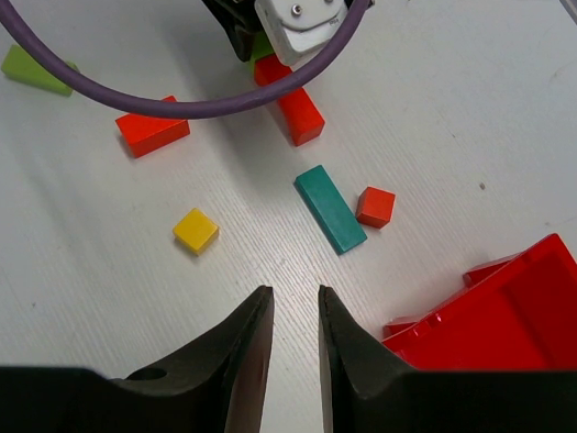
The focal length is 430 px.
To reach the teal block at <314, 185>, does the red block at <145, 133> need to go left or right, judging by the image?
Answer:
right
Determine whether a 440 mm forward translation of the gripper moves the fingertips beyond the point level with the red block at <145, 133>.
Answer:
yes
